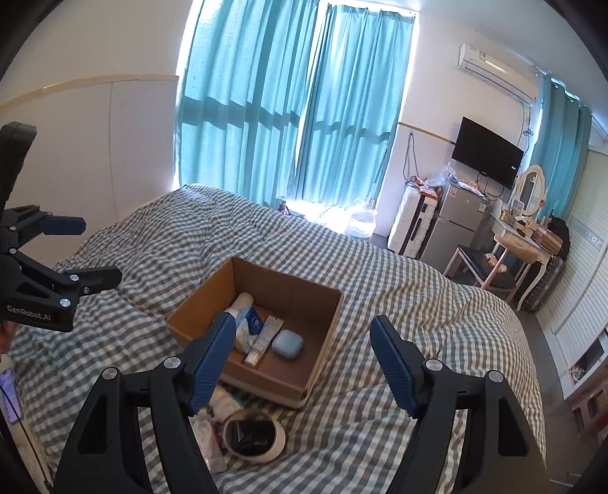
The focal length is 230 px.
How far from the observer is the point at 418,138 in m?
1.798

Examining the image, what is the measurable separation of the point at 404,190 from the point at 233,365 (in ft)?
7.315

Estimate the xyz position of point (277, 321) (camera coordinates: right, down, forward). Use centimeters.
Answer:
(-5.1, 12.8, 43.7)

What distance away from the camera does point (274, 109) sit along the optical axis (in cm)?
154.3

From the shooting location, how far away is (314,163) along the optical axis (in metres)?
2.353

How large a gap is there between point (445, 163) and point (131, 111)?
2.320 m

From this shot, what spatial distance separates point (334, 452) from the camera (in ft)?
0.685

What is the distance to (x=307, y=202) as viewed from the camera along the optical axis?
2509 millimetres

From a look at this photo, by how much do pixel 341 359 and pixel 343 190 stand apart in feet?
7.320

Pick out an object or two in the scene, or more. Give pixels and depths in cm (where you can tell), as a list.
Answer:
- white tube [264,338]: 39.5 cm
- open cardboard box [323,342]
- light blue case [287,343]: 38.1 cm

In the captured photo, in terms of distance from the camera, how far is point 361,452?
199 millimetres

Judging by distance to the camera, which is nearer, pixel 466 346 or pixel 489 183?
pixel 466 346

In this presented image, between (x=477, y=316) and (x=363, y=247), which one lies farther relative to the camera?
(x=363, y=247)

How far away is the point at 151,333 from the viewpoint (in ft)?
1.017

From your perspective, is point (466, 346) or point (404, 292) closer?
point (466, 346)

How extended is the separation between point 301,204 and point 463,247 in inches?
64.59

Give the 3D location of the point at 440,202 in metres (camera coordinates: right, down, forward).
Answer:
(1.139, -0.437, 1.696)

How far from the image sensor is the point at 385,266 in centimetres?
60.1
